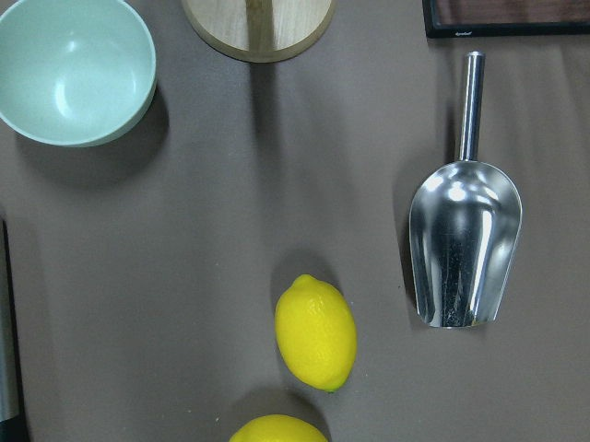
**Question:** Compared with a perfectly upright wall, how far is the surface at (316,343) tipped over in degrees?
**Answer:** About 77 deg.

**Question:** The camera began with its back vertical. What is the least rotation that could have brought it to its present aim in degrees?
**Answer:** About 82 deg.

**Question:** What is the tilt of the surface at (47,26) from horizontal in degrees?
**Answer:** About 60 deg.

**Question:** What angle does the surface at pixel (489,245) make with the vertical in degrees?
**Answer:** About 78 deg.

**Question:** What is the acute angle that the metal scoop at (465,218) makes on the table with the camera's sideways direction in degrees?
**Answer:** About 88 deg.

